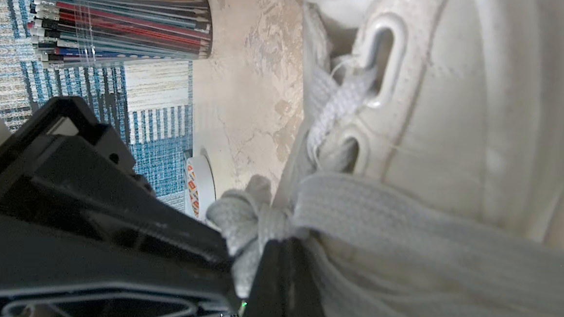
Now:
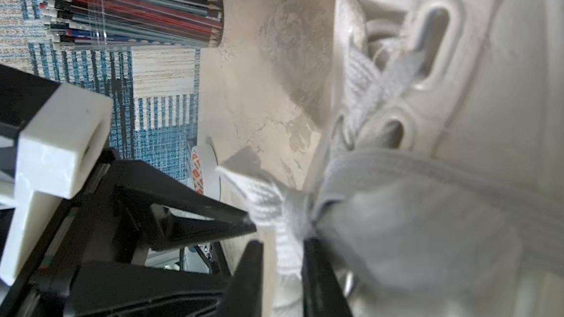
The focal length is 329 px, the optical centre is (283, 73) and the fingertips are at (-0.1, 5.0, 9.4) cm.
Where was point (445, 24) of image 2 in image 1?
[391, 43]
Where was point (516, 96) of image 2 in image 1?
[459, 113]
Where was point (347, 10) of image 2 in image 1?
[311, 27]
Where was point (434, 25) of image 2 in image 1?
[381, 44]
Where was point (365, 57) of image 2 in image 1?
[326, 73]
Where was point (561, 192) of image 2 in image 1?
[507, 212]
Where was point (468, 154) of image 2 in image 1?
[416, 171]
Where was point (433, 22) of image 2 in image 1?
[380, 41]
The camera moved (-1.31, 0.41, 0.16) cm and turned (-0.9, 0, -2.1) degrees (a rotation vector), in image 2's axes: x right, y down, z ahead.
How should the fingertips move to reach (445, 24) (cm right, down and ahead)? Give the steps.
Same point in image 1: (391, 43)
Lens distortion: small
With the camera's turn undone = (391, 43) rotated by (0.9, 0, 2.1) degrees = (392, 42)
Shift in x = 392 - 445 = -53 px
Pixels from centre = 392 - 283 = 109 px
Depth = (focal length · move right - pixels from centre · move ahead) / shift = (329 · (-1.31) - 109 · 0.16) / (-53) = (-430.99 - 17.44) / (-53) = -448.43 / (-53) = 8.5 cm
Right of the camera = (x - centre x) · depth / focal length = (445 - 283) · 8.5 / 329 = 4.2 cm
Down from the camera = (y - centre y) · depth / focal length = (24 - 73) · 8.5 / 329 = -1.3 cm
Offset = (right, down, depth) - fingertips = (4.2, -1.3, 8.5) - (-0.1, 5.0, 9.4) = (4.3, -6.3, -0.9) cm
Would the fingertips close on that exact spot? no
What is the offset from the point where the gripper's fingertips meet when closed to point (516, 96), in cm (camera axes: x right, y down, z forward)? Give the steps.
Same point in image 1: (459, 113)
Lens distortion: small
With the camera's turn undone = (459, 113) rotated by (0.9, 0, 2.1) degrees = (457, 114)
Shift in x = 457 - 516 = -59 px
Pixels from centre = 457 - 283 = 174 px
Depth = (focal length · move right - pixels from centre · move ahead) / shift = (329 · (-1.31) - 174 · 0.16) / (-59) = (-430.99 - 27.84) / (-59) = -458.83 / (-59) = 7.8 cm
Right of the camera = (x - centre x) · depth / focal length = (516 - 283) · 7.8 / 329 = 5.5 cm
Down from the camera = (y - centre y) · depth / focal length = (96 - 73) · 7.8 / 329 = 0.5 cm
Offset = (right, down, depth) - fingertips = (5.5, 0.5, 7.8) - (-0.1, 5.0, 9.4) = (5.6, -4.5, -1.6) cm
Would the fingertips close on that exact spot? no
